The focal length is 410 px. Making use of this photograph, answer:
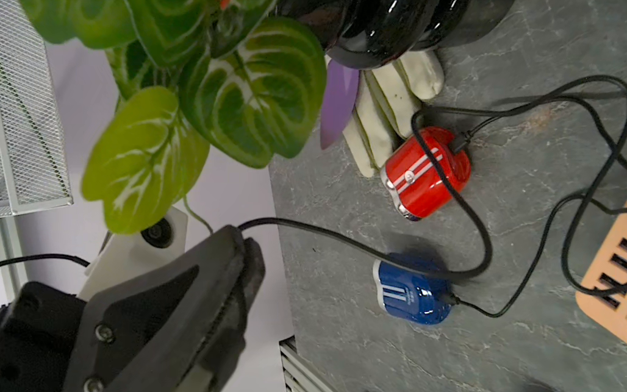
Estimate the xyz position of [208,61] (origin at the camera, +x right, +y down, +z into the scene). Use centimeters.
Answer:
(-3.1, -3.7, 11.6)

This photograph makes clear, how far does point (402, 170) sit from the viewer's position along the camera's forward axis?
1.152ft

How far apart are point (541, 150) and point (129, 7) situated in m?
0.27

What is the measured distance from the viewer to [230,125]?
0.390 feet

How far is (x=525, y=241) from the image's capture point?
0.32 metres

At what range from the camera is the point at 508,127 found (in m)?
0.31

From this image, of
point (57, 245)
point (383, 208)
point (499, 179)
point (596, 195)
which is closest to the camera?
point (596, 195)

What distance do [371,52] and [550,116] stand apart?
4.63 inches

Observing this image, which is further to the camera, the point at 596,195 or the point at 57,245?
the point at 57,245

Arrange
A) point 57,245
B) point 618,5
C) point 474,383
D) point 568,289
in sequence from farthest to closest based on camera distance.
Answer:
point 57,245
point 474,383
point 568,289
point 618,5

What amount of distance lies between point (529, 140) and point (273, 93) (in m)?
0.23

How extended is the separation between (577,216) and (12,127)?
527mm

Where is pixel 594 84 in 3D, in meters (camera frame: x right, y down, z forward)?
(0.153, -0.059, 0.260)

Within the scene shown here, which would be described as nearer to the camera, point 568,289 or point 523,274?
point 568,289

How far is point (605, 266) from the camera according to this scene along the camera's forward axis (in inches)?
9.74

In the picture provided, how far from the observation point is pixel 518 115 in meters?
0.30

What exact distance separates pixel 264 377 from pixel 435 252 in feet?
1.55

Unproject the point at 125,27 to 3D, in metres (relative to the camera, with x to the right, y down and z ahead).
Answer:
(-0.053, -0.044, 0.107)

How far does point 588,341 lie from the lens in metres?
0.30

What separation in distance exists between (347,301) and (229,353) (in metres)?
0.42

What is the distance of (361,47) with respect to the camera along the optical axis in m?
0.26

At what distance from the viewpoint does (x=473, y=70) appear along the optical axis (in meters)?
0.32

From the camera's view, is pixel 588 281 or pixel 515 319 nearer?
pixel 588 281
